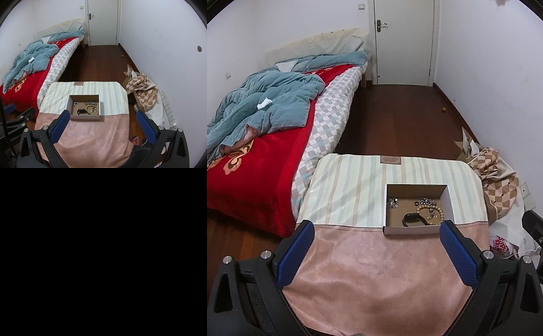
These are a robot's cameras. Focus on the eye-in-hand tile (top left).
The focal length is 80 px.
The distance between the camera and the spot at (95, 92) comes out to 0.53 metres.
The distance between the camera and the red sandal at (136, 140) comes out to 0.65 metres.
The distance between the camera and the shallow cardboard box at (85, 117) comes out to 0.38 metres.
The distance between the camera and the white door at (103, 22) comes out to 1.63 metres.
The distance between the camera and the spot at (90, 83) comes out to 0.57 metres.
